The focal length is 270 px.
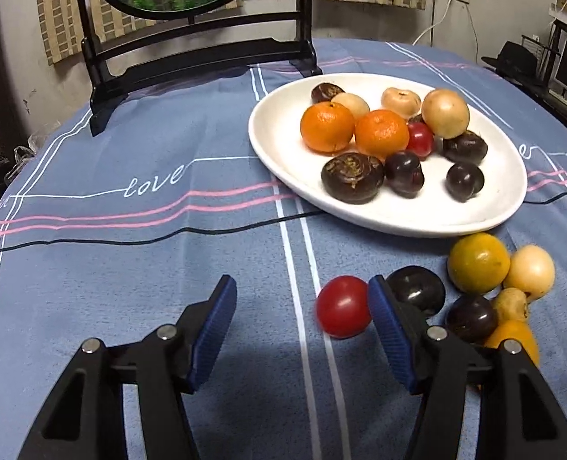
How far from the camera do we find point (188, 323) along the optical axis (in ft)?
0.28

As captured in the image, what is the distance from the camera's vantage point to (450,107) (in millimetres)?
184

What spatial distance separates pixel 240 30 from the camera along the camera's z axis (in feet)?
2.69

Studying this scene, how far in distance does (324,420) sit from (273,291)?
0.246ft

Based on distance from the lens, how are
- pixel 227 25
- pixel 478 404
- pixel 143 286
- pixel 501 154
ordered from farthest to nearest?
pixel 227 25 > pixel 501 154 > pixel 143 286 > pixel 478 404

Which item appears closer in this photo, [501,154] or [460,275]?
[460,275]

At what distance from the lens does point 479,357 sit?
61mm

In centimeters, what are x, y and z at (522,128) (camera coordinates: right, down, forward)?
(31.8, -13.0, 24.1)

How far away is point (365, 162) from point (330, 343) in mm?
119

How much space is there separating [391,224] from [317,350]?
0.247 ft

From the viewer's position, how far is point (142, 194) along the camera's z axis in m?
0.21

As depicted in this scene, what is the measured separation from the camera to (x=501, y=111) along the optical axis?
0.881 feet

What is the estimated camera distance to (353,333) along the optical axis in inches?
4.89

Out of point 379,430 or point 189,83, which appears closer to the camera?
point 379,430

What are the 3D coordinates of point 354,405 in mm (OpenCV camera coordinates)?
(31, 83, 106)

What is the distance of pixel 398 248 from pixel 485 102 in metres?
0.32

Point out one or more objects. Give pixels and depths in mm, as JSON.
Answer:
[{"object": "red fruit", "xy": [342, 312], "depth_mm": 122}]

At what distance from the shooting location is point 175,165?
0.748ft
